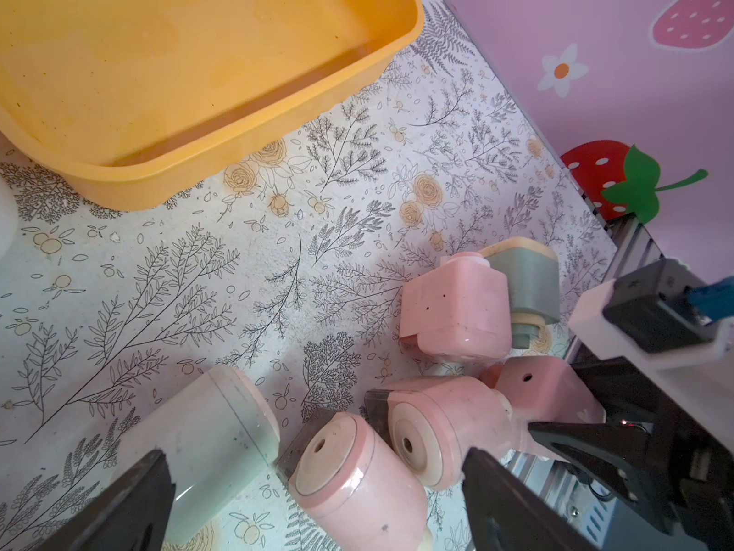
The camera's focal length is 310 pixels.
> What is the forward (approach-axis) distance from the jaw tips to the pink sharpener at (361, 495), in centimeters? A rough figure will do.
3 cm
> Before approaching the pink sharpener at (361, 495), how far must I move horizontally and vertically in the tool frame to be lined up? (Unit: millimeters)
right 19 mm, down 66 mm
